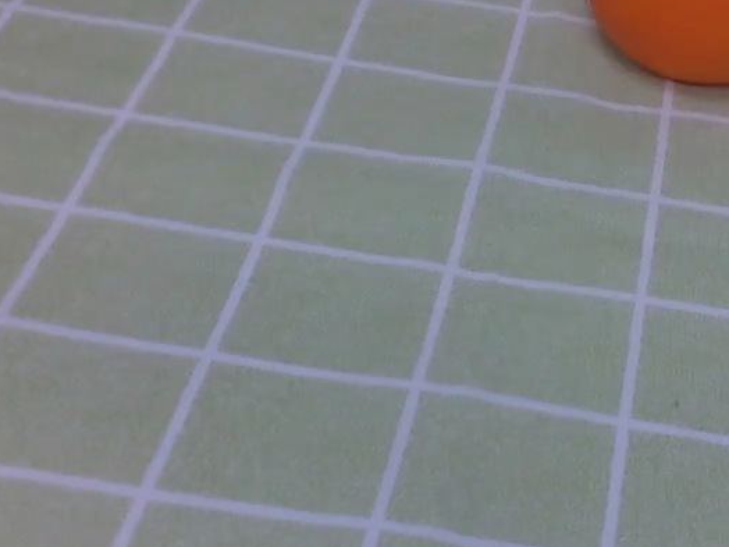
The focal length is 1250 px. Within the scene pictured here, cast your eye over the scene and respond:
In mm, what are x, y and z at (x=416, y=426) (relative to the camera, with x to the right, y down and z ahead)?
(11, 34, 281)

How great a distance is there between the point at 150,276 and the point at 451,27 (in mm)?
132

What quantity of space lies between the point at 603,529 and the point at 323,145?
5.53 inches

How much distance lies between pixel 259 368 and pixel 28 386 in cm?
5.0

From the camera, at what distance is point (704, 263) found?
317 millimetres

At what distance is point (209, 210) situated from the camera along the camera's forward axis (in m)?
0.33

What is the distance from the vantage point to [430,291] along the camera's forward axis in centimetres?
31.1

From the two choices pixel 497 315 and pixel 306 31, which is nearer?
pixel 497 315

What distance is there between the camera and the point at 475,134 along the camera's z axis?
0.35m

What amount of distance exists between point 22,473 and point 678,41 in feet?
0.68

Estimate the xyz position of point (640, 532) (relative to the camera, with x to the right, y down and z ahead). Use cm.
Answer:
(5.8, 5.5, 26.0)

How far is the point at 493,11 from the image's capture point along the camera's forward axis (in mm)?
396

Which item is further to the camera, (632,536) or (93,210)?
(93,210)

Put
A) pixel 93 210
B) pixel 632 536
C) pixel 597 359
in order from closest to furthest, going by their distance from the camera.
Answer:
pixel 632 536, pixel 597 359, pixel 93 210

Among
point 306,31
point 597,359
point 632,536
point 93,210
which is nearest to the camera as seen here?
point 632,536

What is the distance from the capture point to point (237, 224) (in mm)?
329

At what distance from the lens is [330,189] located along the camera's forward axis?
33.8cm

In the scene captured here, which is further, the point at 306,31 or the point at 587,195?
the point at 306,31

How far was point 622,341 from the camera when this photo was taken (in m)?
0.30

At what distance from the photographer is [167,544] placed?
261mm

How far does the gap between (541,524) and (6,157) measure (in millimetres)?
175

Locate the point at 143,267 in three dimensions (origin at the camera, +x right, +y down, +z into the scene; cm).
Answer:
(-5.3, -0.1, 31.8)

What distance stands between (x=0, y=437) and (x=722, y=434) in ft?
0.52
